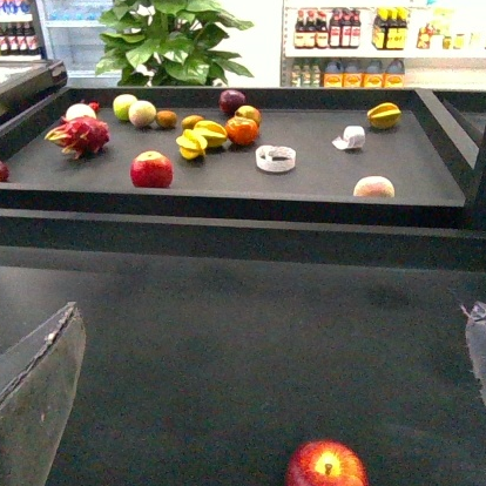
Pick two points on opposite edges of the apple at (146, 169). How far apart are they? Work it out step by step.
Actual size ≈ 9.1 cm
Edges: (130, 169), (171, 169)
Size in pixels = 171 − 130 = 41 px
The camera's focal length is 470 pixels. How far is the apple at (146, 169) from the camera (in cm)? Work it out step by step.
Distance = focal length × actual size / size in pixels = 470 × 9.1 / 41 = 104.3 cm
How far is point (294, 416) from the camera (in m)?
0.554
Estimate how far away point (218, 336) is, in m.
0.667
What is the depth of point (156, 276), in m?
0.784
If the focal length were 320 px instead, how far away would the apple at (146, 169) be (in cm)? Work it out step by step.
Distance = focal length × actual size / size in pixels = 320 × 9.1 / 41 = 71.0 cm
